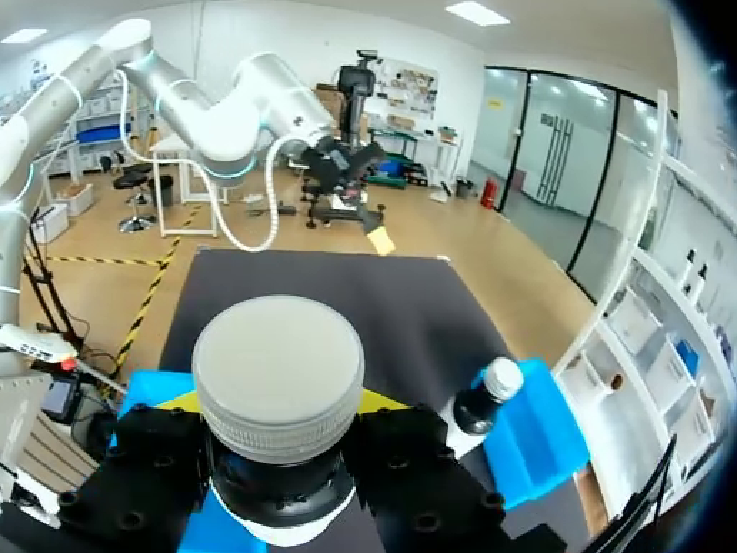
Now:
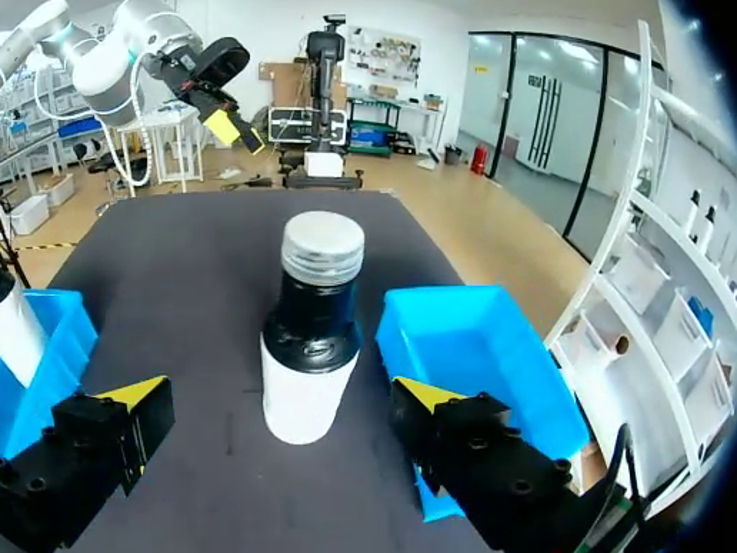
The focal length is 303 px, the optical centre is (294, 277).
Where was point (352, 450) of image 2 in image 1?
hidden
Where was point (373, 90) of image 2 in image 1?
[391, 121]
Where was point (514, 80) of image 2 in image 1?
[527, 117]
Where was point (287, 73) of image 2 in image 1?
hidden
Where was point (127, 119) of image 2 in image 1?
[238, 182]
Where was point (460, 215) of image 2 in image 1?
[472, 251]
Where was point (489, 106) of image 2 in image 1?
[501, 141]
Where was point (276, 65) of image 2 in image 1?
hidden
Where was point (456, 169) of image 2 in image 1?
[466, 202]
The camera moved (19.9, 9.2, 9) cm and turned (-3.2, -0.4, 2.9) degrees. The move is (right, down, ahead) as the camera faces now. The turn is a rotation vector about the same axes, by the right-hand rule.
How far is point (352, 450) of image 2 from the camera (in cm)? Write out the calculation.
Same point in image 1: hidden, so can't triangulate
Estimated depth ≈ 23.8 cm
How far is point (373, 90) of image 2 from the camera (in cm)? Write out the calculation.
Same point in image 1: (391, 121)
Lens distortion: too large to triangulate
Estimated depth ≈ 364.7 cm
